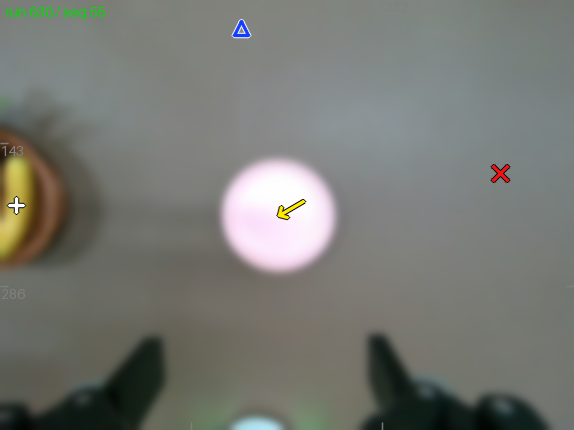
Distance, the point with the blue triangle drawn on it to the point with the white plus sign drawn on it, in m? 0.490 metres.
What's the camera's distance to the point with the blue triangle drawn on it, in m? 0.584 metres.
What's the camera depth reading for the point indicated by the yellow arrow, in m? 0.624 metres.
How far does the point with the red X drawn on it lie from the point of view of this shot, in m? 0.604 metres.
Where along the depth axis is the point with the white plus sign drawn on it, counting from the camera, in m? 0.588 metres.
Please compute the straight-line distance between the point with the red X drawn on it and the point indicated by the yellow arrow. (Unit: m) 0.397 metres.
